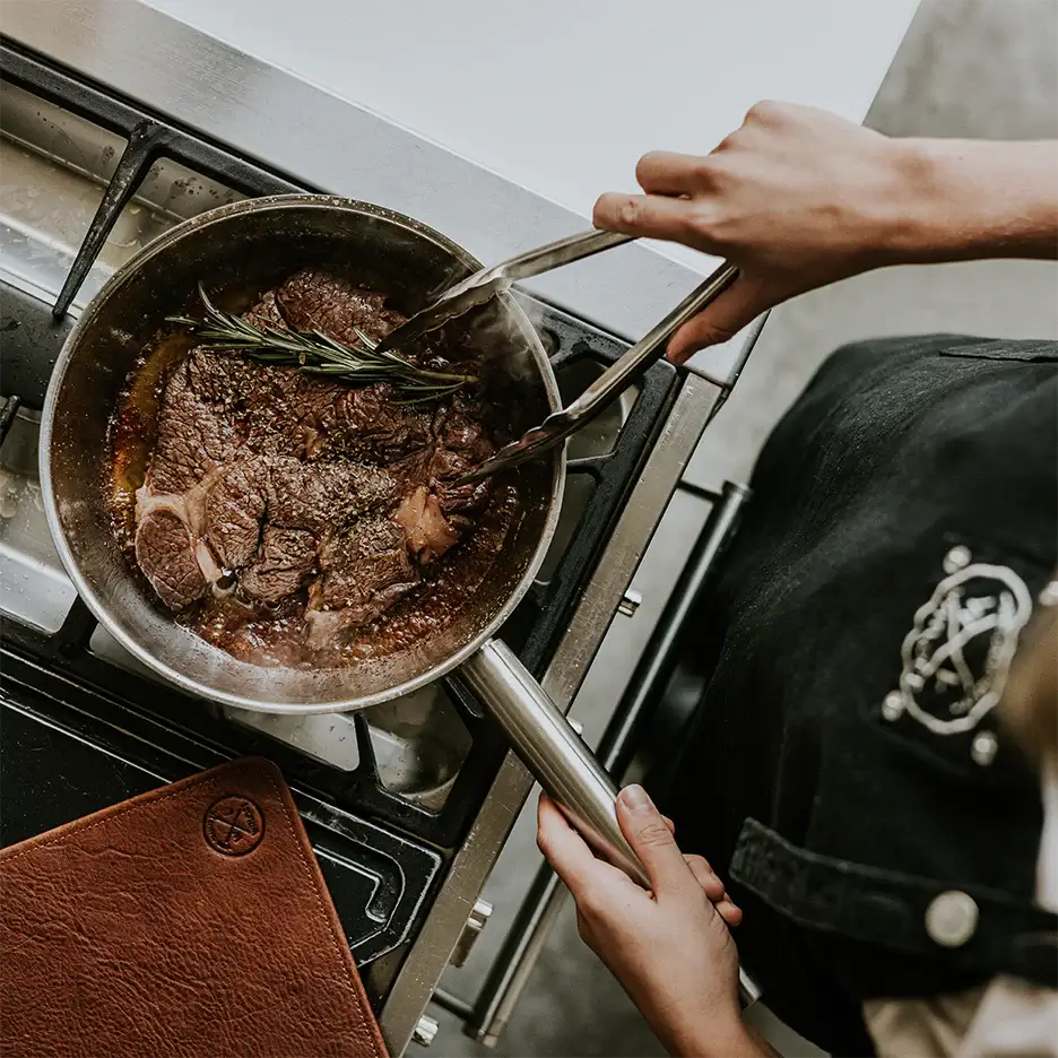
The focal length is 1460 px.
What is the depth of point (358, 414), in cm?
79.1
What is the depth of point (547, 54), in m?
0.81
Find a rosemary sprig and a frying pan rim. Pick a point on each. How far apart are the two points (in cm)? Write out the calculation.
Rosemary sprig: pixel (320, 354), depth ~ 78.4 cm
Frying pan rim: pixel (53, 412), depth ~ 74.4 cm
Difference in the image plane ~ 13.4 cm
Depth difference = 78.4 - 74.4 = 4.0 cm
Total distance = sqrt(difference in the image plane**2 + depth difference**2) = sqrt(13.4**2 + 4.0**2) = 14.0 cm
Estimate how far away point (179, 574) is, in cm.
78.3
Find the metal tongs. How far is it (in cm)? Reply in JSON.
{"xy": [605, 382], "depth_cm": 70.6}
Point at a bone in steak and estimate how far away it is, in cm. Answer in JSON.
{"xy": [303, 480], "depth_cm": 79.4}
